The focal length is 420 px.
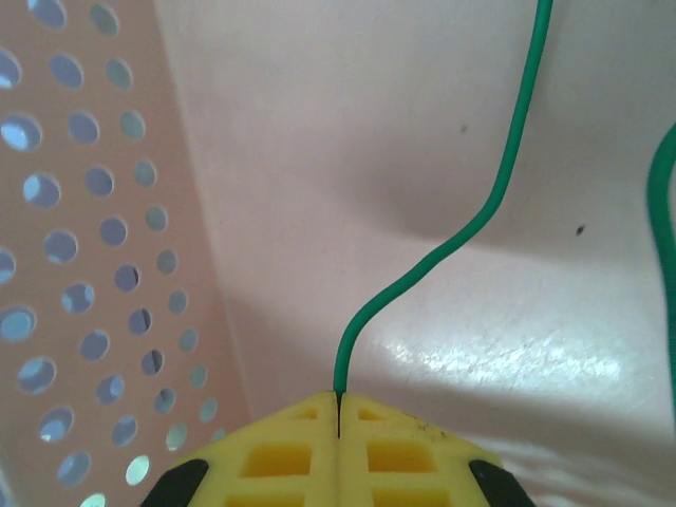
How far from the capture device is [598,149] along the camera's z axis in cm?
9.9

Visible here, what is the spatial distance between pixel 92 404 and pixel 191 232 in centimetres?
6.3

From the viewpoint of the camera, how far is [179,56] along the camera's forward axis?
13.8 centimetres

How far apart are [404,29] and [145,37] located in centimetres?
8.4

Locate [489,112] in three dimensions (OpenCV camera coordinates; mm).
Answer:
(39, -37, 106)

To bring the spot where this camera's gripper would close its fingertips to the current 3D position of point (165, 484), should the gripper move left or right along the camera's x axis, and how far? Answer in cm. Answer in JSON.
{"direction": "left", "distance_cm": 2.5}

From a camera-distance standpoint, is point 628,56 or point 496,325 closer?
point 628,56

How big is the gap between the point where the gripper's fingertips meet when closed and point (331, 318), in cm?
5.6

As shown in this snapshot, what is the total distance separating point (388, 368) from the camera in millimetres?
144

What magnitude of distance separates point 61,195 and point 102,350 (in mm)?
47

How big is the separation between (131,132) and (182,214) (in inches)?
1.24

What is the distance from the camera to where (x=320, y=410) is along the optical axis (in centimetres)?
8.1

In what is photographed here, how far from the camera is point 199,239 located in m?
0.155

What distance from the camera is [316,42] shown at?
0.389 feet

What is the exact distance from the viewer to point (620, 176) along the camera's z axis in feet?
0.323

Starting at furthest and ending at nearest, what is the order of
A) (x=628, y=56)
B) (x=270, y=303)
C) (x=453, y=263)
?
1. (x=270, y=303)
2. (x=453, y=263)
3. (x=628, y=56)

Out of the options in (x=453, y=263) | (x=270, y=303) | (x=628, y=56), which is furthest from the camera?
(x=270, y=303)

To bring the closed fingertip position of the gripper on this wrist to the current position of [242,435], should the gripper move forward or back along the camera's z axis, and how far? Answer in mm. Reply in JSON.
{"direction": "back", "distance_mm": 22}

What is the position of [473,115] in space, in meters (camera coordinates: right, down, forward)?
(0.035, -0.037, 0.108)

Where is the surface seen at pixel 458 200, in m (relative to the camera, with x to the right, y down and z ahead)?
(0.034, -0.016, 0.116)

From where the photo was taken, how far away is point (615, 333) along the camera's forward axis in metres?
0.110

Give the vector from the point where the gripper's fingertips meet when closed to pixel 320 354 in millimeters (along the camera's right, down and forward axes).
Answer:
(-7, 0, 61)

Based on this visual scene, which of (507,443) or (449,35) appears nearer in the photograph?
(449,35)

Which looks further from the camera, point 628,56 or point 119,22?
point 119,22

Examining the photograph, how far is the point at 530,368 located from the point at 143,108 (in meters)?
0.146

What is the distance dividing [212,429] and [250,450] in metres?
0.101

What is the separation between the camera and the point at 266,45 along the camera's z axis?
0.125 meters
